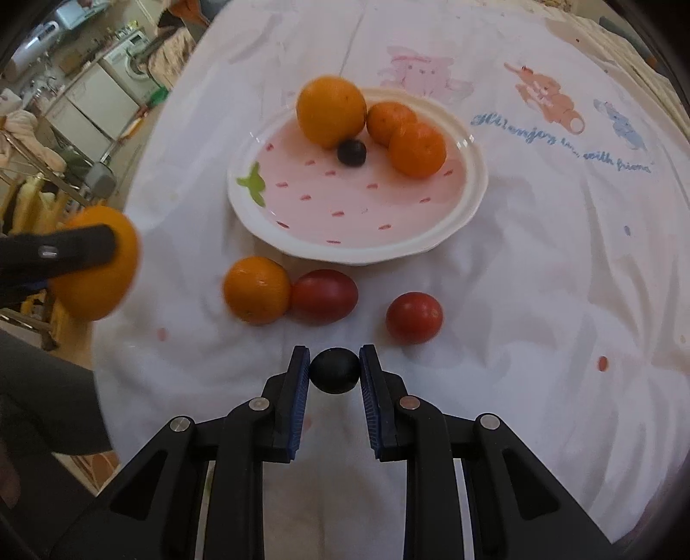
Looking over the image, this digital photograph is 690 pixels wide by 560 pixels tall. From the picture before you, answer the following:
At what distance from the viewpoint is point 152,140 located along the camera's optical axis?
0.897 ft

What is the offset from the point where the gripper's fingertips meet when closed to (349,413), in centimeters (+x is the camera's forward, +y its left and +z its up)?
(0.6, -0.7, -3.3)

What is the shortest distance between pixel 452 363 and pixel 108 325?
277mm

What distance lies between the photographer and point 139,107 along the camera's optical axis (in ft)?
4.999

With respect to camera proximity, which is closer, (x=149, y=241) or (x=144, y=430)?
(x=144, y=430)

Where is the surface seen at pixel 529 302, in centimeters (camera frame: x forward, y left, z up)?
(13.4, -12.2, -1.0)

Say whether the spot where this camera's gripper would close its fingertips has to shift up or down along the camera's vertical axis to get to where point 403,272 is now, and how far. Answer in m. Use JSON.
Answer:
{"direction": "up", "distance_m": 0.046}

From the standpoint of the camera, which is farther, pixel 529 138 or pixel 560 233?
pixel 529 138

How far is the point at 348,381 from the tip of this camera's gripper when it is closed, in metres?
0.021

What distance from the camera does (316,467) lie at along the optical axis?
0.123 metres

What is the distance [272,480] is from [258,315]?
0.101m

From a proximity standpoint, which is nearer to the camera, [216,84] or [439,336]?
[439,336]

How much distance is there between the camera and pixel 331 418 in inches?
5.32

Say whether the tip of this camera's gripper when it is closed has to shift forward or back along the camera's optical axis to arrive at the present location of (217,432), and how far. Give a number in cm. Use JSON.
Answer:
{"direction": "back", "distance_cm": 6.2}

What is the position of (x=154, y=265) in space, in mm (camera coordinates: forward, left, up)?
(186, 152, 18)

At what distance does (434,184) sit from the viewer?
0.182 meters

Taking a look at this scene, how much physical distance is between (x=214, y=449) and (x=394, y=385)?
6.5 cm

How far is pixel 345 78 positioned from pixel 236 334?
291 millimetres

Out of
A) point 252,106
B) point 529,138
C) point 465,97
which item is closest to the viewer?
point 529,138

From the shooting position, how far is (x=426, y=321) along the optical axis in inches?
5.28

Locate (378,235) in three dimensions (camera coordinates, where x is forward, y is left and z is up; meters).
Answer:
(0.172, -0.029, 0.034)

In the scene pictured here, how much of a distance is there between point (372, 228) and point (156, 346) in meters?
0.184

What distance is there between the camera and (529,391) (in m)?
0.115

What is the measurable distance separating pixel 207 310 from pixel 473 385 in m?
0.179

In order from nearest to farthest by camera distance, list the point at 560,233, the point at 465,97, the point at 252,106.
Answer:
1. the point at 560,233
2. the point at 465,97
3. the point at 252,106

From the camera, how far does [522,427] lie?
107mm

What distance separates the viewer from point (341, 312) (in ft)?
0.498
